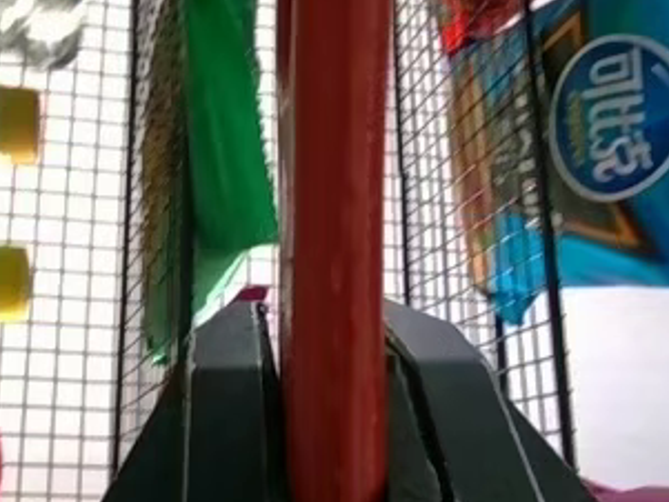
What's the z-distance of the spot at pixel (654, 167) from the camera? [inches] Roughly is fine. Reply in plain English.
Approximately 12 inches.
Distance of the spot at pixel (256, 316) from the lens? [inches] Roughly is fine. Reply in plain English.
Roughly 3 inches from the viewpoint.
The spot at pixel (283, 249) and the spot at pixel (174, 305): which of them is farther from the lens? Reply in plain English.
I think the spot at pixel (174, 305).
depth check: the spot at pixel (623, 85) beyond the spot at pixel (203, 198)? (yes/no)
yes
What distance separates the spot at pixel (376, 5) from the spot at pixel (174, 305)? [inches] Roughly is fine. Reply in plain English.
I'd say 6 inches.
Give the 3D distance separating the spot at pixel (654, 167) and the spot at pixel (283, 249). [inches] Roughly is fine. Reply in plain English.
Somewhere around 10 inches.
